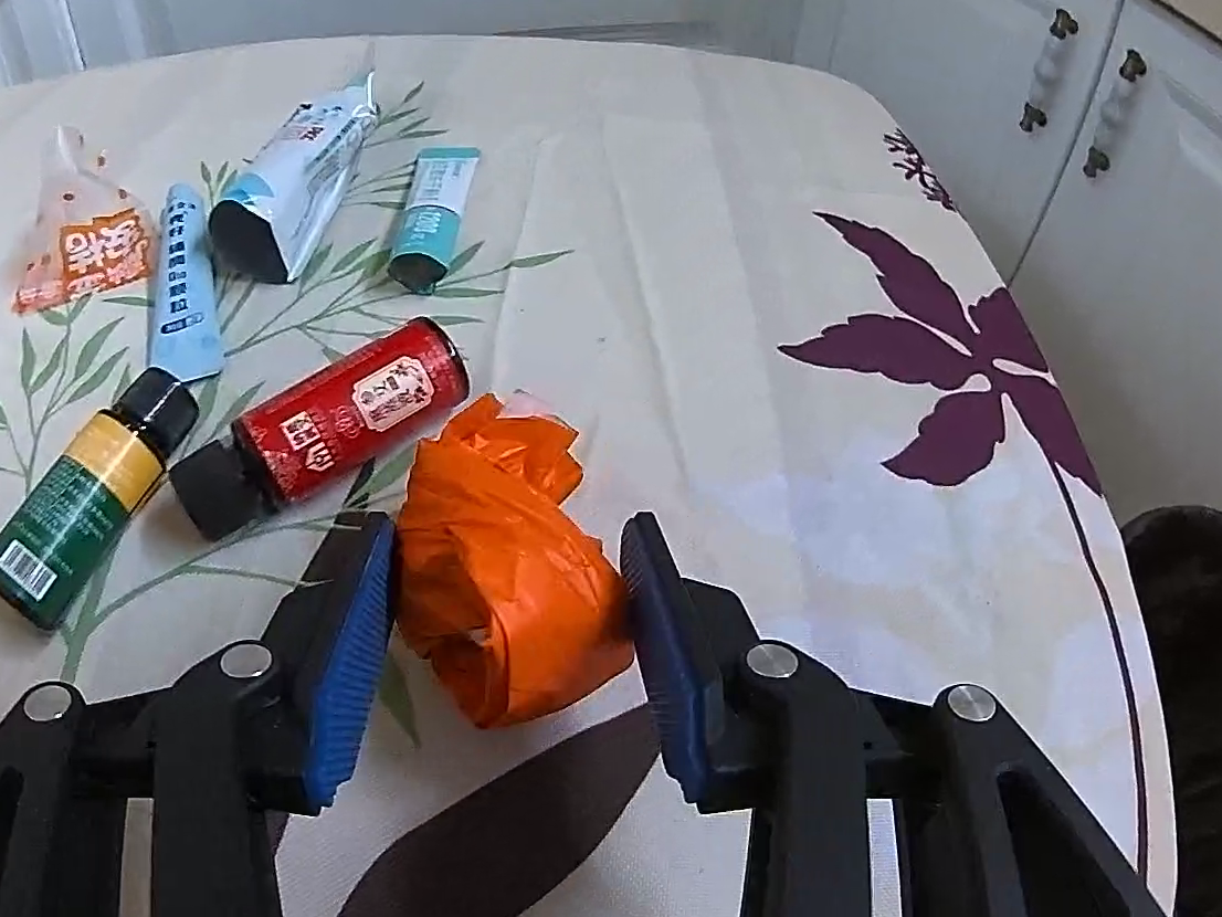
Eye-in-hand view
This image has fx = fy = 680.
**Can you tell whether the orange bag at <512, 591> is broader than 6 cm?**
No.

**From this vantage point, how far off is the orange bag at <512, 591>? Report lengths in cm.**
9.2 cm.

